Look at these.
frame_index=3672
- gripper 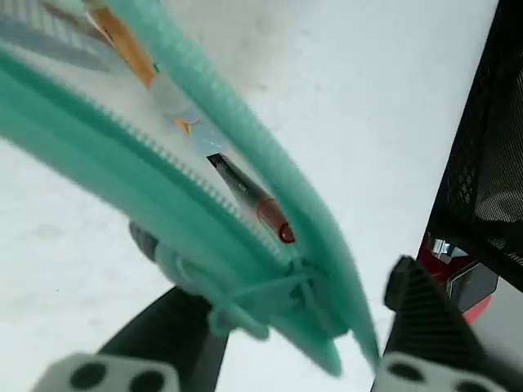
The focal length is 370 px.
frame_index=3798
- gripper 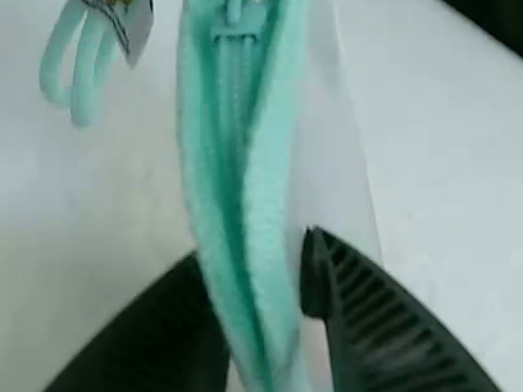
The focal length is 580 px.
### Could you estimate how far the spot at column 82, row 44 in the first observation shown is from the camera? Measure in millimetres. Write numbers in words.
Two hundred forty-one millimetres

